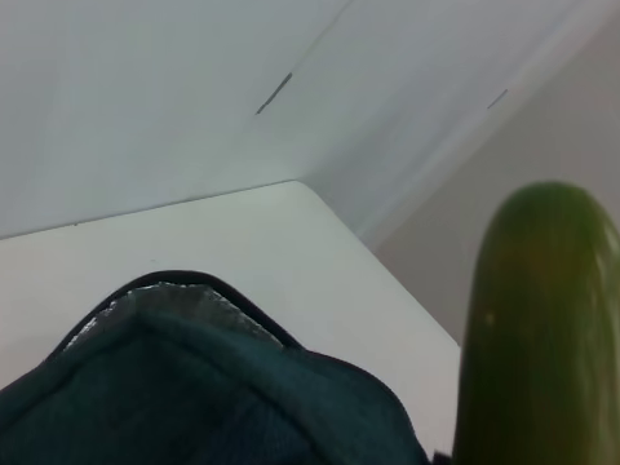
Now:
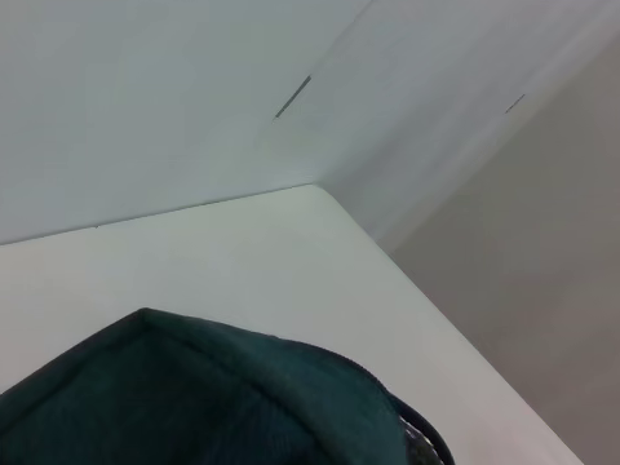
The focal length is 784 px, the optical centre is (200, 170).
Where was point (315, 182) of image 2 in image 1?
[298, 179]
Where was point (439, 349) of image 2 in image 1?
[421, 344]
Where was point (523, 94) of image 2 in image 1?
[505, 90]
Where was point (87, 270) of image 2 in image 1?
[66, 269]
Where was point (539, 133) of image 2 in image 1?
[521, 128]
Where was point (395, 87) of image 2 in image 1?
[377, 83]
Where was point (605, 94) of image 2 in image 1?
[586, 90]
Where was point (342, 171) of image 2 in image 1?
[325, 167]
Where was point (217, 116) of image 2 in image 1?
[197, 113]
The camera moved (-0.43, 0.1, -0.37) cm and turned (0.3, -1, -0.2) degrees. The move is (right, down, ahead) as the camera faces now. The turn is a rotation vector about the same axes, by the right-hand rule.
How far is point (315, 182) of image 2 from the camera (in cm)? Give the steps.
Same point in image 1: (298, 179)
Lens distortion: small
Without the rotation = (298, 179) rotated by (-0.3, 1, 0.2) degrees = (312, 183)
Parallax in x = 312 − 315 = -3 px, too small to triangulate
Depth by eye ≈ 86.6 cm
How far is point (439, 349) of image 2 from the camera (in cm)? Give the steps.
Same point in image 1: (421, 344)
Lens distortion: small
Without the rotation = (421, 344) rotated by (-0.3, 1, 0.2) degrees = (435, 350)
Parallax in x = 435 − 439 = -4 px, too small to triangulate
Depth by eye ≈ 74.9 cm
